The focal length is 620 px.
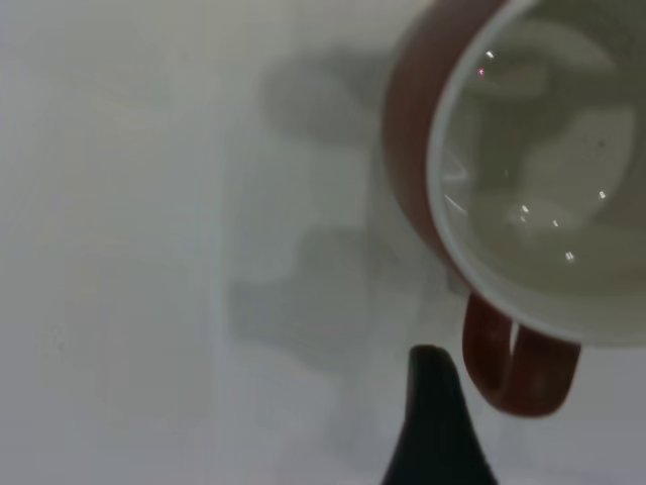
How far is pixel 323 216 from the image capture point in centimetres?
17.9

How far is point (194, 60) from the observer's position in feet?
0.54

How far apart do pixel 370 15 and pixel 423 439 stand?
114 mm

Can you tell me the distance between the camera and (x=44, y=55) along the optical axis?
164 mm

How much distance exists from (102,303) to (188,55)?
0.08 meters

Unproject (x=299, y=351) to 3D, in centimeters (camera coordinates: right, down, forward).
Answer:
(-0.9, 3.1, 19.2)

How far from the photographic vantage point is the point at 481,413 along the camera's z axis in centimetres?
19.8

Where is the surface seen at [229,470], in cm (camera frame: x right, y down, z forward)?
(-3.3, 7.2, 20.3)

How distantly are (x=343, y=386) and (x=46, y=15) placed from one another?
0.439 ft

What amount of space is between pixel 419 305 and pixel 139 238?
0.09m

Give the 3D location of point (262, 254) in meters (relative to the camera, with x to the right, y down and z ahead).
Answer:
(-0.020, 0.001, 0.182)

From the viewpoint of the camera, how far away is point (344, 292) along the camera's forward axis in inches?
7.32

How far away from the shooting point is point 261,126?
171 mm

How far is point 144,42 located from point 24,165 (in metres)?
0.05

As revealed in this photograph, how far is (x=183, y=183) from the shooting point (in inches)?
6.88

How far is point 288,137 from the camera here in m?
0.17

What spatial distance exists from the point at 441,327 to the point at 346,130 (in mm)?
66

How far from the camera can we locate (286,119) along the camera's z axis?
0.17 metres
